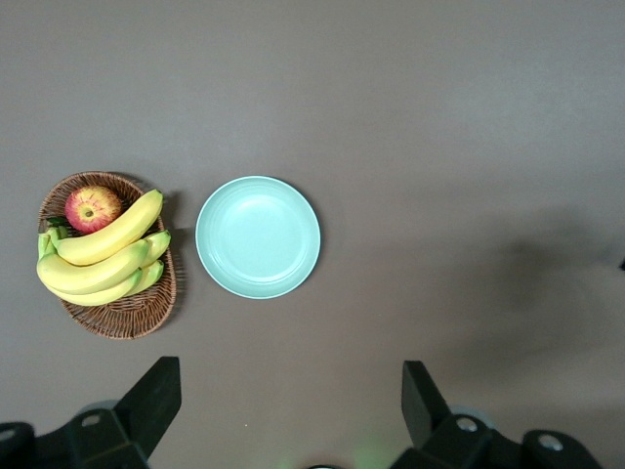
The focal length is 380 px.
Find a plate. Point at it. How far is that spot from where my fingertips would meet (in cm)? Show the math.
Where the fingertips would meet: pixel (291, 381), depth ≈ 16.4 cm
Plate: pixel (259, 237), depth ≈ 62.0 cm
Ahead = object depth - fingertip depth = 62.0 - 16.4 = 45.6 cm
Right of the fingertips ≈ -8.2 cm
Down from the fingertips ≈ -6.3 cm
Total distance = √(ahead² + right² + down²) = √(45.6² + (-8.2)² + (-6.3)²) = 46.8 cm
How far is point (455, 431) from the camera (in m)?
0.101
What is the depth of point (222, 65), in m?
0.570
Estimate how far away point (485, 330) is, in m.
0.645
